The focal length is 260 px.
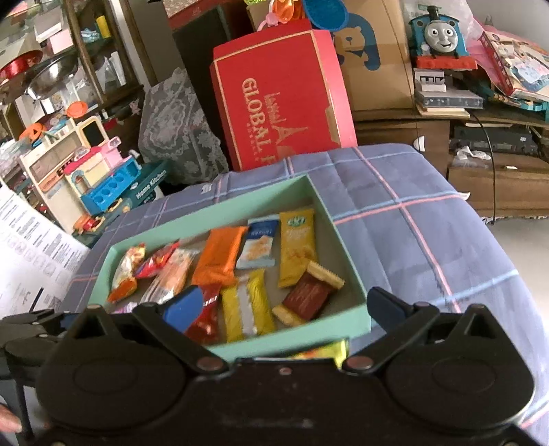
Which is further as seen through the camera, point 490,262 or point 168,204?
point 168,204

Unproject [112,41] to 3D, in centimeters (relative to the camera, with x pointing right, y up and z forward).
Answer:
(-95.4, 103.3, 88.8)

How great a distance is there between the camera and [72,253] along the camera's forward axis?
574 millimetres

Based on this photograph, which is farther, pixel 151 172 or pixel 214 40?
pixel 151 172

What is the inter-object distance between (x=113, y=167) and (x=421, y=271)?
1.125 meters

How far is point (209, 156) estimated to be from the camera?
3.326 ft

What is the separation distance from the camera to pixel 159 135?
40.80 inches

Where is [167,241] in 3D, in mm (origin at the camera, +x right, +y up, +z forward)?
(-202, -25, 413)

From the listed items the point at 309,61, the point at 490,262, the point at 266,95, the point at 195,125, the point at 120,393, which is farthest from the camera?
the point at 195,125

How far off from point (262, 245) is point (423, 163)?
1.164 feet

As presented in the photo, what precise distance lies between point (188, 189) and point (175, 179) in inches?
25.45

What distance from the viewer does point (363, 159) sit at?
493 mm

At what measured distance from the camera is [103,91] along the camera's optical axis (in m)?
0.928

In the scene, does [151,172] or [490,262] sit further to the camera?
[151,172]

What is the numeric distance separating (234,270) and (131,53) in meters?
1.481

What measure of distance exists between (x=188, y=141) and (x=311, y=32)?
693 mm

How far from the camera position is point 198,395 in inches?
1.72

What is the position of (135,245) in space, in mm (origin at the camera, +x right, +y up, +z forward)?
(-267, -34, 404)

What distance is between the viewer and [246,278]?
319 mm

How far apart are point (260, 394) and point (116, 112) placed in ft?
5.143

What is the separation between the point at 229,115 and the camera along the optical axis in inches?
24.81

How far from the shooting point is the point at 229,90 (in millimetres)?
601

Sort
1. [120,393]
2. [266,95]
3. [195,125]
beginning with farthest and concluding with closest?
1. [195,125]
2. [266,95]
3. [120,393]
